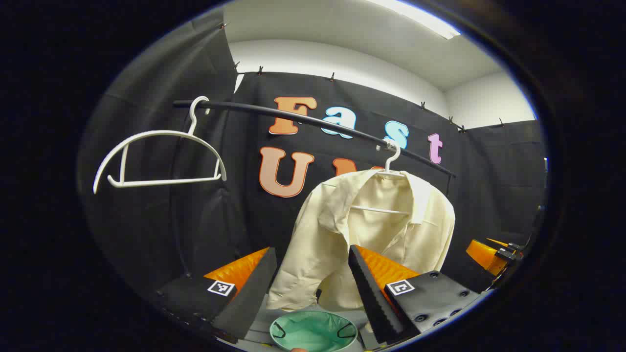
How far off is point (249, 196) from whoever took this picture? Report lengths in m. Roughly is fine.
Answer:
About 0.93 m.
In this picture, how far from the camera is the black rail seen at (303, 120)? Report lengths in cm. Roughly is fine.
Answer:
About 27 cm.
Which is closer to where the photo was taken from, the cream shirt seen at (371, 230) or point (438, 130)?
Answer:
The cream shirt seen at (371, 230).
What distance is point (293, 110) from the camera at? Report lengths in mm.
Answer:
About 906 mm.
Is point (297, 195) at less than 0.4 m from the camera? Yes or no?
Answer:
No.
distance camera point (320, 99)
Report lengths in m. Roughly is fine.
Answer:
About 0.92 m.
